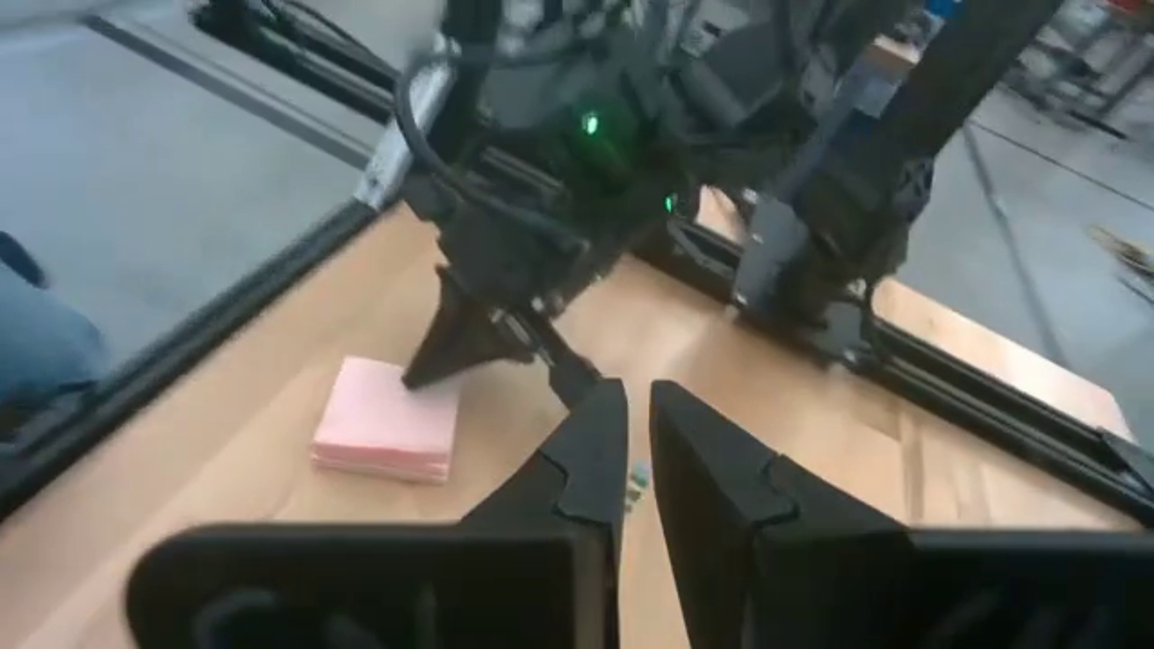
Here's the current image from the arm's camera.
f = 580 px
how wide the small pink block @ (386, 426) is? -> 0.074 m
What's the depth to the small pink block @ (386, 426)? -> 0.340 m
